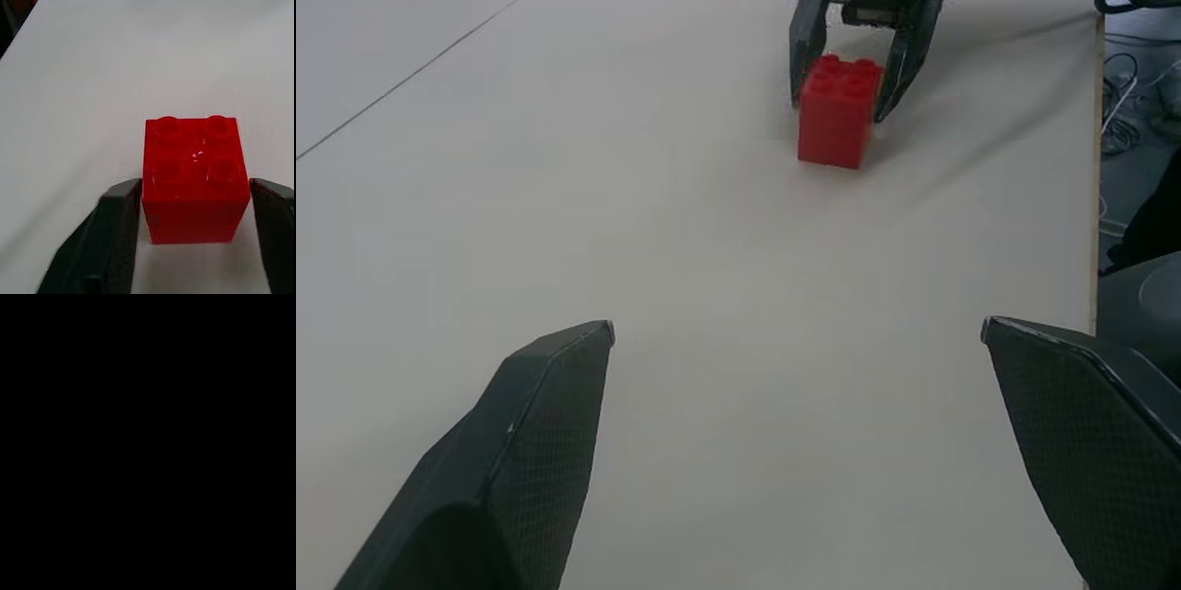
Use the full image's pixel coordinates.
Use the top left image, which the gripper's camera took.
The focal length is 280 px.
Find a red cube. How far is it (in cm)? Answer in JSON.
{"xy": [195, 180], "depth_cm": 8.7}
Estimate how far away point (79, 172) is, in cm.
12.3
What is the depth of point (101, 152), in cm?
12.7
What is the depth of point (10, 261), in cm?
10.2
